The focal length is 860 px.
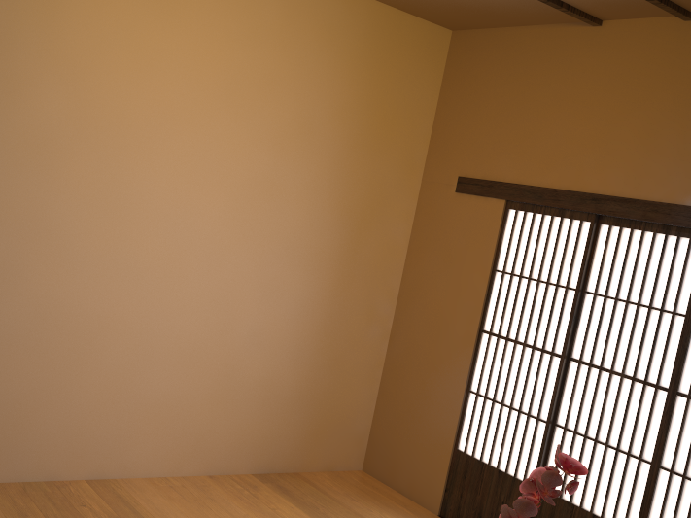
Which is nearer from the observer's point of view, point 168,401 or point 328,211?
point 168,401

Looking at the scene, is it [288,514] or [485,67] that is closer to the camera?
[288,514]

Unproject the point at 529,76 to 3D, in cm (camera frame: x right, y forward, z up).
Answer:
(110, 520, 110)

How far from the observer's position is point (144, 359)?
4.87m

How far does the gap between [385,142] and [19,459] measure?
9.49ft

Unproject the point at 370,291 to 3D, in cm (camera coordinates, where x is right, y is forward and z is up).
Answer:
(17, 575, -21)

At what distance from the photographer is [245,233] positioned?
5.12 metres

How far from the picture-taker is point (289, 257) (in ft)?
17.5

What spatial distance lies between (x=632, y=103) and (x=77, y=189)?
9.70 feet

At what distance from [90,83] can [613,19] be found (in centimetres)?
283

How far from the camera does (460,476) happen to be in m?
5.25

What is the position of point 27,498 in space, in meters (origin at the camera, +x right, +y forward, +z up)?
(-1.62, 4.37, -1.22)

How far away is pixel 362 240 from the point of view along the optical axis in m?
5.64

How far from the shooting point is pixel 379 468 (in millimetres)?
5827

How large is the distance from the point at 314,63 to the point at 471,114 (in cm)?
108

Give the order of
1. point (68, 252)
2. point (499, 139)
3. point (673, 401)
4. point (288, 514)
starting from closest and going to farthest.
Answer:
1. point (673, 401)
2. point (68, 252)
3. point (288, 514)
4. point (499, 139)

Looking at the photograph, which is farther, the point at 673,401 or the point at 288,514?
the point at 288,514

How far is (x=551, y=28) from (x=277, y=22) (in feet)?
5.29

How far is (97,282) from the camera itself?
15.2 feet

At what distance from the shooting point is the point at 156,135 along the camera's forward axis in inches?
185

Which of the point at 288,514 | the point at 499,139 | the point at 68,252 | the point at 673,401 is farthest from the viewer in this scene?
the point at 499,139

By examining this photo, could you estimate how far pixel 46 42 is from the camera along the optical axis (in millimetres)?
4285

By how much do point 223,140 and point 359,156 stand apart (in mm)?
977
